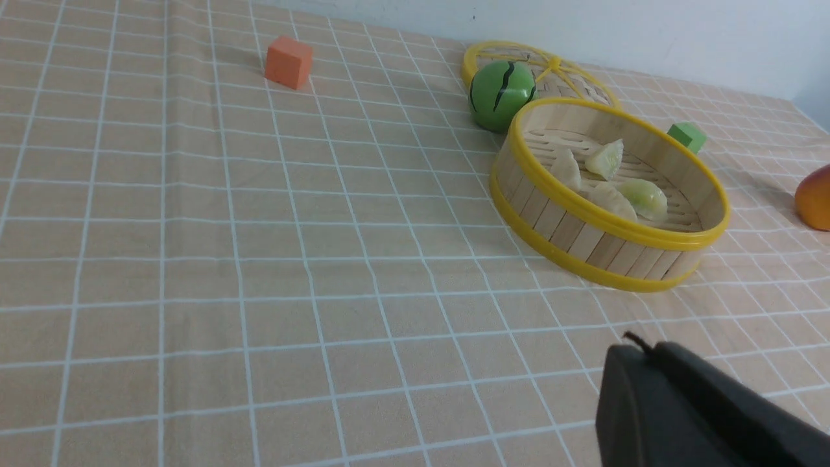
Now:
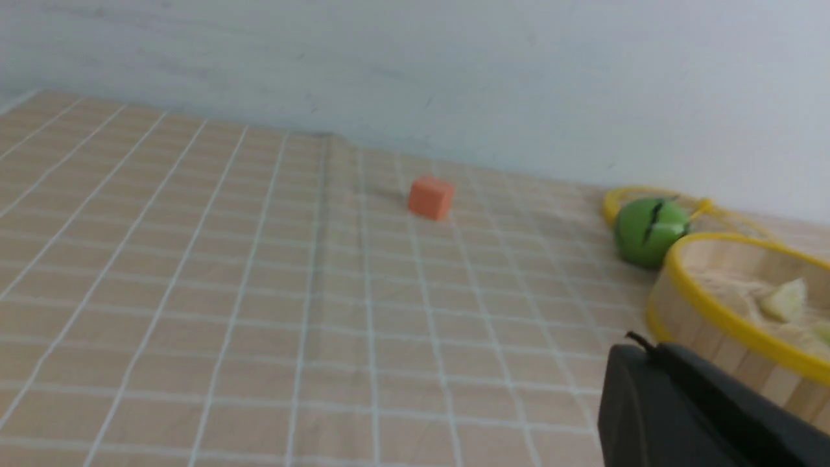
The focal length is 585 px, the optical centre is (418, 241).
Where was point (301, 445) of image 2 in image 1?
[172, 339]
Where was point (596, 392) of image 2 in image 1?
[443, 258]
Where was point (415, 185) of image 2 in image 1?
[271, 50]
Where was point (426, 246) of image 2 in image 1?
[286, 120]
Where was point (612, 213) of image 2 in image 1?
[469, 74]
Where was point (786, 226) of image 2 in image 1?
[626, 78]
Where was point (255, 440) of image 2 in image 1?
[127, 340]
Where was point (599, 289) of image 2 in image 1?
[453, 157]
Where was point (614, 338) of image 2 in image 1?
[461, 206]
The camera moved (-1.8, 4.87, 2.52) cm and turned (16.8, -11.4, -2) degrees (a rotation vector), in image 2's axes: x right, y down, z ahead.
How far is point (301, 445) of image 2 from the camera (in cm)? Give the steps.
Match in image 1: (172, 339)
Lens distortion: small
Without the rotation = (172, 339) rotated by (-16.8, 11.4, 2) degrees = (278, 510)
Parallax in y = 510 − 445 = 65 px
Pixels from centre = 510 − 241 = 269 px
Depth = (focal length × move down − pixels from centre × move ahead) / parallax = (585 × 4.87 − 269 × 2.52) / 65 = (2848.95 − 677.88) / 65 = 2171.07 / 65 = 33.4 cm
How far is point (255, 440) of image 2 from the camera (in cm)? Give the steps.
Match in image 1: (127, 340)
Lens distortion: small
Without the rotation = (127, 340) rotated by (-16.8, 11.4, 2) degrees = (236, 507)
Parallax in y = 507 − 440 = 67 px
Pixels from centre = 507 − 241 = 266 px
Depth = (focal length × move down − pixels from centre × move ahead) / parallax = (585 × 4.87 − 266 × 2.52) / 67 = (2848.95 − 670.32) / 67 = 2178.63 / 67 = 32.5 cm
